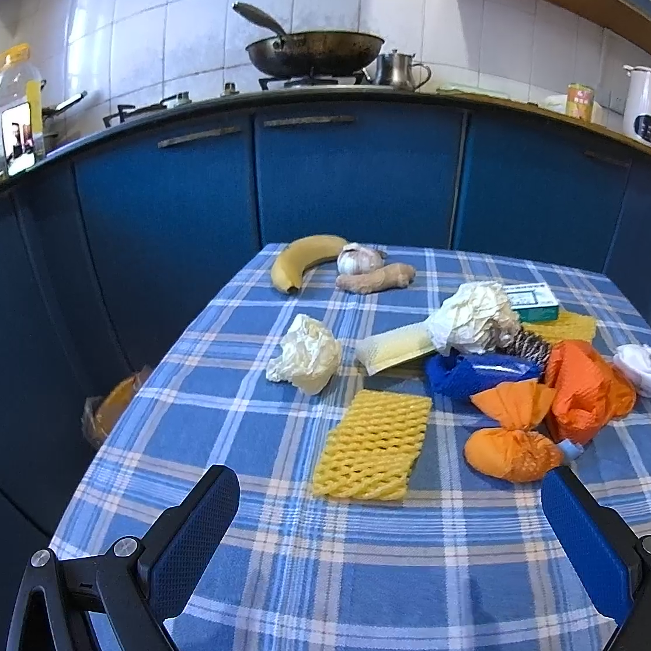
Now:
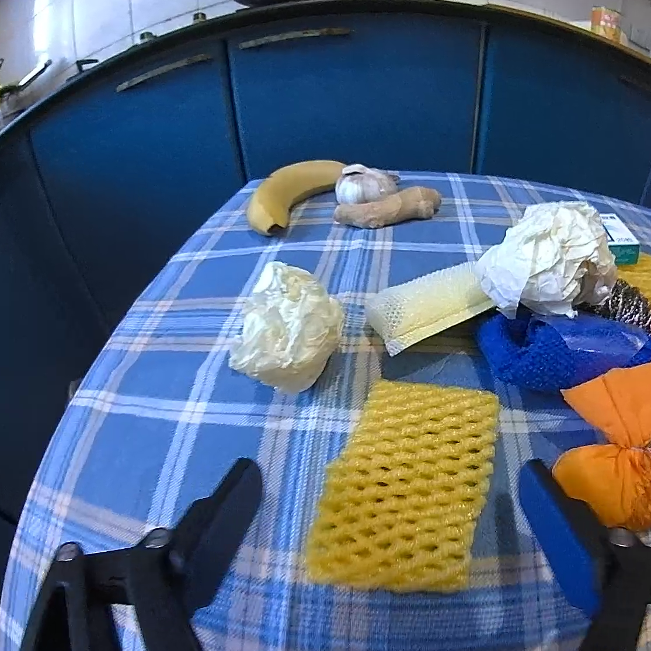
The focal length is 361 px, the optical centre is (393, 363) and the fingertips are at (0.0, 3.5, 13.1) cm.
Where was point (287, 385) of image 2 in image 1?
[307, 387]
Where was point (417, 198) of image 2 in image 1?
[397, 272]
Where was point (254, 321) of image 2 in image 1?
[290, 348]
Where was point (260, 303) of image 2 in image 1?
[292, 338]
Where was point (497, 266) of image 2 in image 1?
[434, 323]
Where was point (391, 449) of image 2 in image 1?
[365, 425]
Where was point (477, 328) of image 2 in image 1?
[425, 362]
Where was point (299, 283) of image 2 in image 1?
[316, 328]
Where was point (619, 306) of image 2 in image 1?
[524, 348]
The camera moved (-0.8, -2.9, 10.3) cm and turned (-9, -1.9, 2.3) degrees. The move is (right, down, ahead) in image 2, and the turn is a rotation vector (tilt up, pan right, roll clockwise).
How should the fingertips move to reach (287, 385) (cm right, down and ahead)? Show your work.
Match in image 1: (307, 387)
Lens distortion: small
Without the rotation = (307, 387) rotated by (9, 1.9, -2.3) degrees = (319, 333)
Parallax in y = 333 - 385 = -52 px
Pixels from centre = 333 - 363 = -30 px
Depth = (focal length * move down - pixels from centre * move ahead) / parallax = (361 * (-2.9) - (-30) * 10.3) / (-52) = (-1046.9 - (-309)) / (-52) = -737.9 / (-52) = 14.2 cm
Right of the camera = (x - centre x) * depth / focal length = (287 - 393) * 14.2 / 361 = -4.2 cm
Down from the camera = (y - centre y) * depth / focal length = (385 - 363) * 14.2 / 361 = 0.9 cm
Offset = (right, down, depth) - fingertips = (-4.2, 0.9, 14.2) - (0.0, 3.5, 13.1) = (-4.2, -2.6, 1.1) cm
Between the fingers? no
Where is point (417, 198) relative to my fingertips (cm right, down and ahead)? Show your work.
Match in image 1: (397, 272)
Lens distortion: too large to triangulate
Depth ~ 27.6 cm
Right of the camera ~ 2.0 cm
Down from the camera ~ -13.7 cm
Offset = (right, down, depth) - fingertips = (2.0, -13.7, 27.6) - (0.0, 3.5, 13.1) = (2.0, -17.2, 14.5) cm
Between the fingers? no
